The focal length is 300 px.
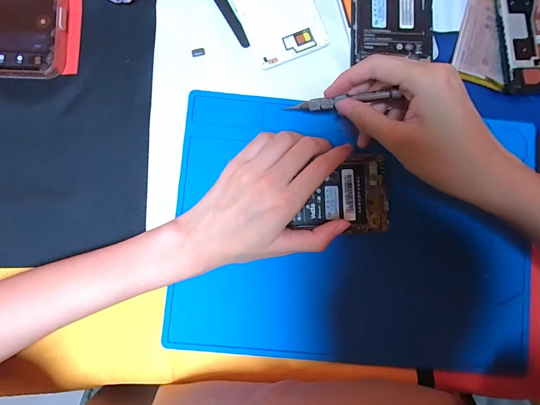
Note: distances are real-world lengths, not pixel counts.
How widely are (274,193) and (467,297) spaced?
210 millimetres

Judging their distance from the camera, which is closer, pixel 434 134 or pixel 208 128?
pixel 434 134

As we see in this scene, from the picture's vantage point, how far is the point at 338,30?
28.1 cm

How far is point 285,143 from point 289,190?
38 mm

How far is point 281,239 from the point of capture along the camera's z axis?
23.2cm

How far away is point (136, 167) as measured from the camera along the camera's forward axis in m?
0.271

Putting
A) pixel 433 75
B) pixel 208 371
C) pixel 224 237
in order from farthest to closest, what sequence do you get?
pixel 208 371, pixel 224 237, pixel 433 75

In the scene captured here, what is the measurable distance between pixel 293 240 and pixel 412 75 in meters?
0.139

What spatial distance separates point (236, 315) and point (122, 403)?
0.140 metres

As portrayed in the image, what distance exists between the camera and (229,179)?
23.2cm

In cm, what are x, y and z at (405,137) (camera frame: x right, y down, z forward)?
(9.2, -4.5, 20.6)

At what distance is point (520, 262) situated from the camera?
0.272 metres

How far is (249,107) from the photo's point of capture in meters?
0.277

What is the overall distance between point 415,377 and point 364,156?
0.199m

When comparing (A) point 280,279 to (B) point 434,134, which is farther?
(A) point 280,279

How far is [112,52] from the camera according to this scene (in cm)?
28.0

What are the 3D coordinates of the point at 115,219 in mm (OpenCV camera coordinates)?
(-139, 15, 271)

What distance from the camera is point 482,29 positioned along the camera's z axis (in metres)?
0.278

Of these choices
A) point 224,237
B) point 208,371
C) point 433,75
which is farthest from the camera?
point 208,371

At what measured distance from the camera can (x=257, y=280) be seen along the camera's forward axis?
28.6 centimetres

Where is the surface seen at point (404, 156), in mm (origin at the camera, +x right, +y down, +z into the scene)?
(94, -32, 210)

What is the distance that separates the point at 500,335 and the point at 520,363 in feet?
0.088
